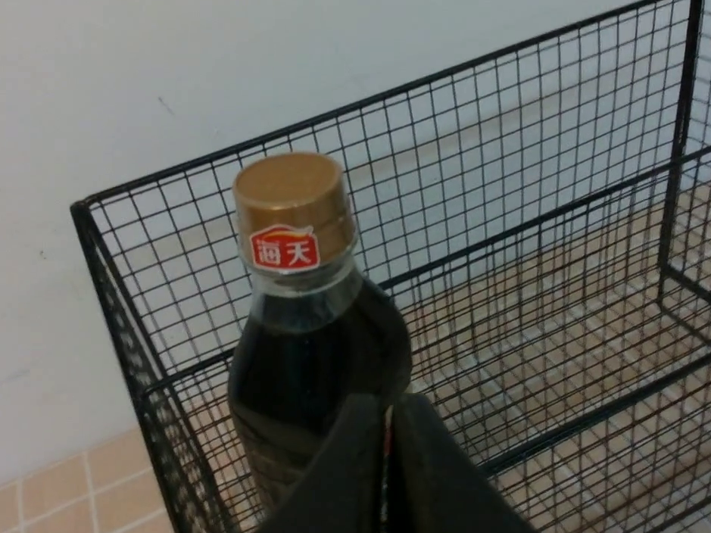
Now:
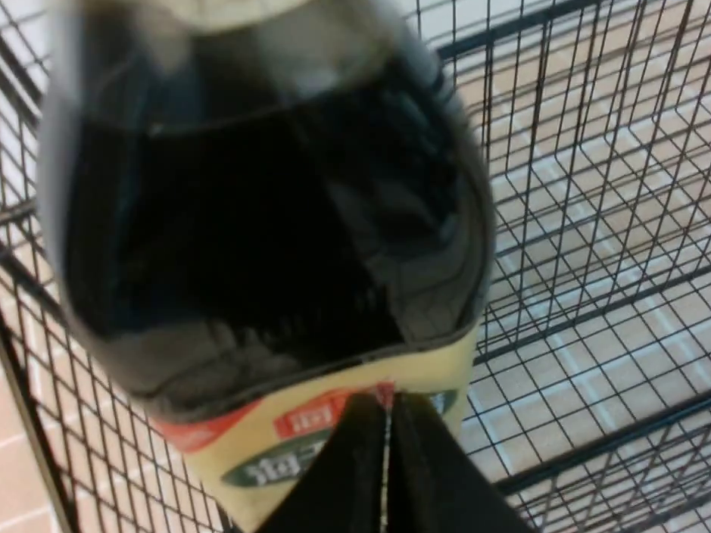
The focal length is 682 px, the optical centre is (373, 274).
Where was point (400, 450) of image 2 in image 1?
on the gripper
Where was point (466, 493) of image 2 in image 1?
on the gripper
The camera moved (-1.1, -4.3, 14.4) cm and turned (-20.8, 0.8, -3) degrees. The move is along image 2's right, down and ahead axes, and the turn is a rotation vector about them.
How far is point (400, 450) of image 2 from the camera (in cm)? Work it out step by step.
In image 1: it moves with the camera, so can't triangulate
Estimated depth ≈ 9.6 cm
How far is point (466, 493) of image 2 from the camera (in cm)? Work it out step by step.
In image 1: it moves with the camera, so can't triangulate
Estimated depth ≈ 8.3 cm
